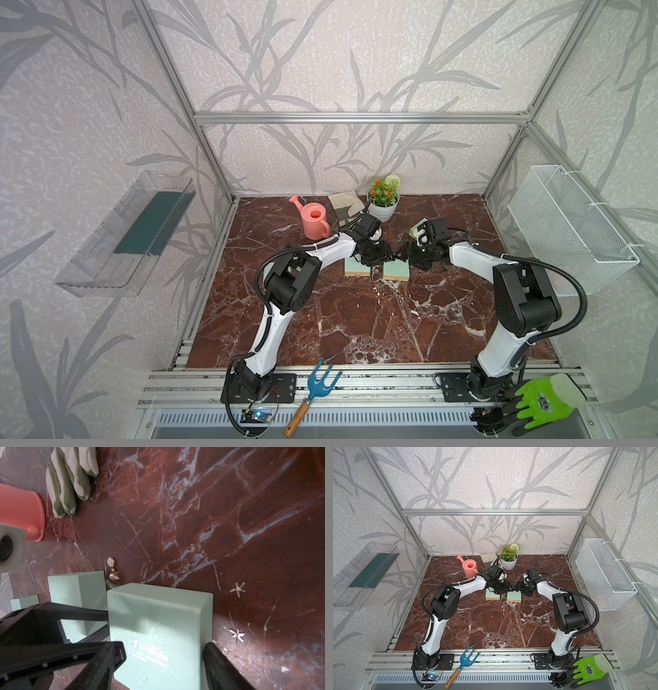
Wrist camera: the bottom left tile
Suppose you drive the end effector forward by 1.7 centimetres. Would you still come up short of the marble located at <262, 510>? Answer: Yes.
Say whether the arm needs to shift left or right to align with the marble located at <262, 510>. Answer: right
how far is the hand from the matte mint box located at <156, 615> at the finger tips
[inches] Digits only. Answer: 0.8
